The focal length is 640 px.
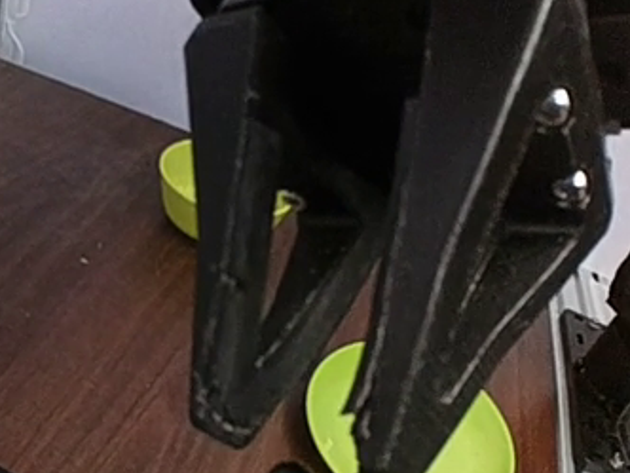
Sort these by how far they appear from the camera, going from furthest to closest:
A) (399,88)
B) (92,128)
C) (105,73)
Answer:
(105,73) → (92,128) → (399,88)

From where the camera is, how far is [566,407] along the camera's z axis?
497 millimetres

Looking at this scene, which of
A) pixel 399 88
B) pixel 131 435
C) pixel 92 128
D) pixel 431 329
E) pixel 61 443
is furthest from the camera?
pixel 92 128

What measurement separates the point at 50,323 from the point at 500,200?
36.5cm

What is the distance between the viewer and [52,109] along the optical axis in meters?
0.608

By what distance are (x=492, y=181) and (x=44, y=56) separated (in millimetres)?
769

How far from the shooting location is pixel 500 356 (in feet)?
0.357

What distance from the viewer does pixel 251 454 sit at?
0.364 metres

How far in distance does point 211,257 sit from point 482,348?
1.92 inches

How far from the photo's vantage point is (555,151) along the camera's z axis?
10.9cm

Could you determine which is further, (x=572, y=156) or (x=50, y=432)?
(x=50, y=432)

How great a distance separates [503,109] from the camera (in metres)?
0.086

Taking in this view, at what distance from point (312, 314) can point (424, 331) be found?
46mm

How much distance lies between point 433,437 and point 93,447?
0.943 feet

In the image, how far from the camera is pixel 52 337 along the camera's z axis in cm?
38.1

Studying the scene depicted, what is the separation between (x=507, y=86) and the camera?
86 millimetres

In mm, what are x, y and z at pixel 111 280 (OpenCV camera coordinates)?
(-146, 32, 443)

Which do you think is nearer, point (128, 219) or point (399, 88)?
point (399, 88)

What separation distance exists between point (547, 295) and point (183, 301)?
0.365 m

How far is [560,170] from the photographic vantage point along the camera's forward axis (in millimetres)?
112

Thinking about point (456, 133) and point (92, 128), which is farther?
point (92, 128)

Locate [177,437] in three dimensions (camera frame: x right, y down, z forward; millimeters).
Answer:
(-79, 118, 355)

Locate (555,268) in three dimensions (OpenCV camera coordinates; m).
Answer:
(0.046, 0.006, 0.116)
